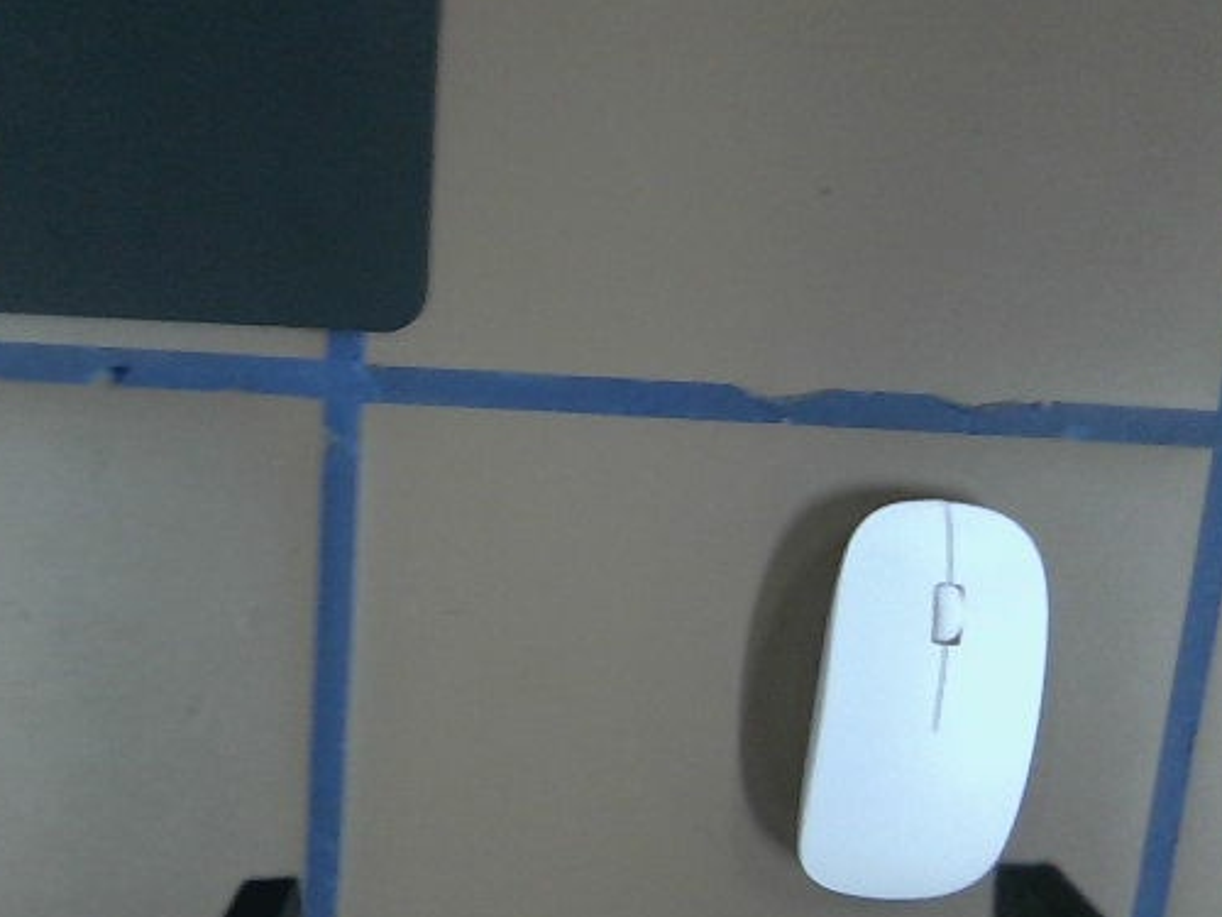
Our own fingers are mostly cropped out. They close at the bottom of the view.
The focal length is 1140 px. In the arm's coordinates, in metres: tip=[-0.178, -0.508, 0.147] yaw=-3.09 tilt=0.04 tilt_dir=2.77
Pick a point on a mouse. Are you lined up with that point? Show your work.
Mouse: at (934, 641)
Going straight down, the gripper lands at: (582, 631)
Gap right in the picture ~ 0.086 m
Gap up in the picture ~ 0.001 m
Picture right, in the arm's axes = (cos(yaw), sin(yaw)) = (cos(-3.09), sin(-3.09)) = (-0.999, -0.052)
Picture up, in the arm's axes = (-sin(yaw), cos(yaw)) = (0.052, -0.999)
Move = gap right * picture right + gap up * picture up = 0.086 * (-0.999, -0.052) + 0.001 * (0.052, -0.999) = (-0.086, -0.005) m
Target = tip + move = (-0.178, -0.508) + (-0.086, -0.005) = (-0.264, -0.513) m
Length of the move = sqrt((-0.086)**2 + (-0.005)**2) = 0.086 m
Lined up (within 0.02 m)? 0.086 >= 0.02, so no
